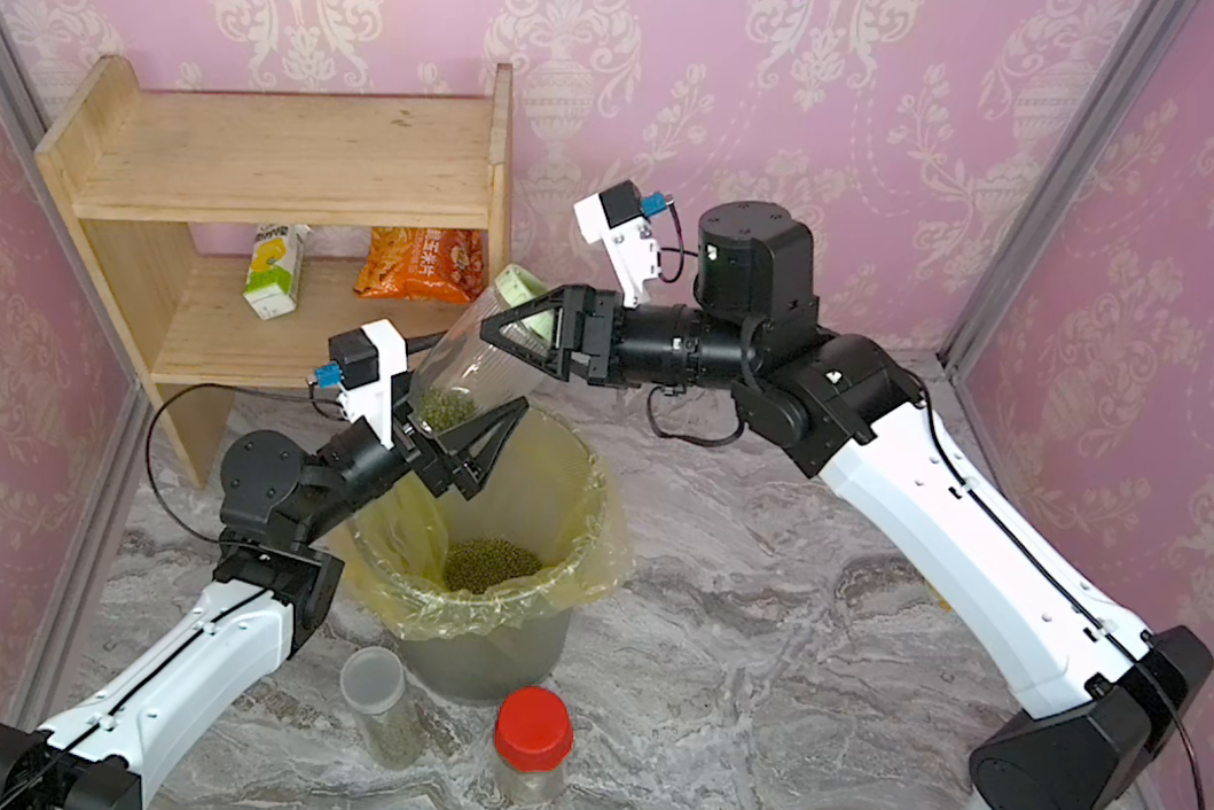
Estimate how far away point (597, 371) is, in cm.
58.3
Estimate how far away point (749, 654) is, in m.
0.946
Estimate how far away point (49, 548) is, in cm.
106.0
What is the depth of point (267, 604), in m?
0.593
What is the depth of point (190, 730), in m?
0.513
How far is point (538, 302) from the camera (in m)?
0.593
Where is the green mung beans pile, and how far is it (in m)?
(470, 566), 0.972 m
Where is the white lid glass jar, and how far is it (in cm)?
(373, 679), 74.2 cm
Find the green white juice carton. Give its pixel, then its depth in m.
(276, 251), 0.971 m
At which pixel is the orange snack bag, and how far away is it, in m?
(397, 263), 0.972 m
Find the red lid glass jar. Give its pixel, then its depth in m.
(534, 729), 0.761 m
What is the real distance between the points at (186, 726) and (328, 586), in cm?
15.7
